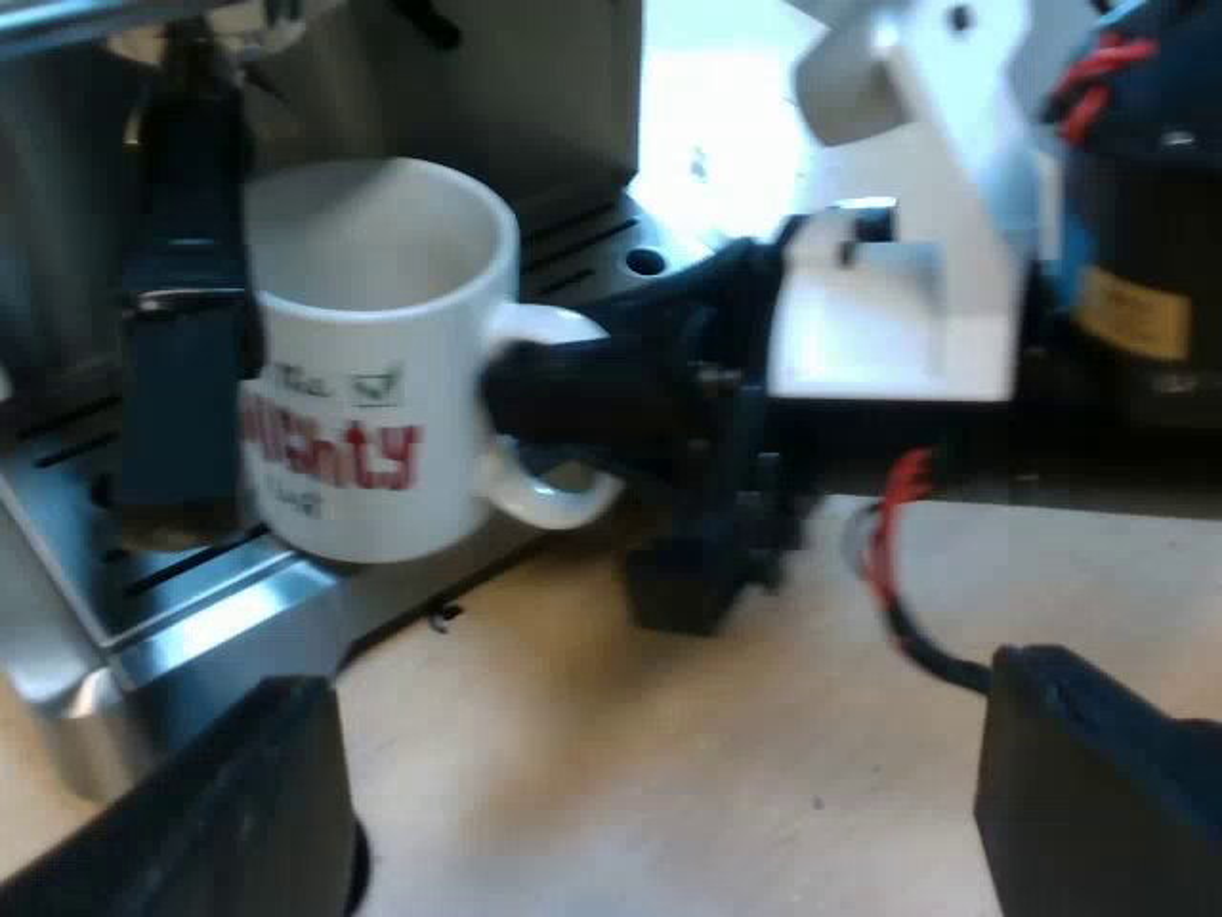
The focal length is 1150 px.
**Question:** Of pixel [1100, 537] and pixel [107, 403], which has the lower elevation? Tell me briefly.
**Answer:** Pixel [1100, 537] is lower.

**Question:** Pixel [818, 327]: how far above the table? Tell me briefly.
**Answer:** It's 18.1 cm up.

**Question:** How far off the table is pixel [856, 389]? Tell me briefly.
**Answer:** Its height is 17.6 cm.

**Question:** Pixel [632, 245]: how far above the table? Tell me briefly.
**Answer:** It's 5.7 cm up.

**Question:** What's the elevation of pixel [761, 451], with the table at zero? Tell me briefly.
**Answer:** It's 16.1 cm up.

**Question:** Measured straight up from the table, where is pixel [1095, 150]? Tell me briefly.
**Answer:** It's 24.1 cm up.

